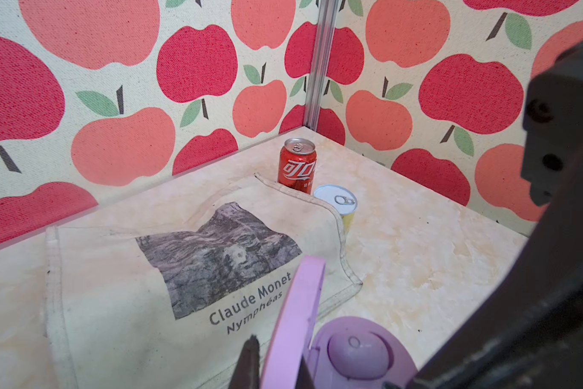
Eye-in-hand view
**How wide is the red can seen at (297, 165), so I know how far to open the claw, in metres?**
~0.063m

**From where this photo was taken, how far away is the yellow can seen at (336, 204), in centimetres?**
~46.7cm

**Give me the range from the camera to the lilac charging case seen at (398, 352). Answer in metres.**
~0.104m

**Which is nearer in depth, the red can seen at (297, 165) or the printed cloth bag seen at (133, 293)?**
the printed cloth bag

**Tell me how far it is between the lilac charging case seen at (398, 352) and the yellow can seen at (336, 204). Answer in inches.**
~14.6in

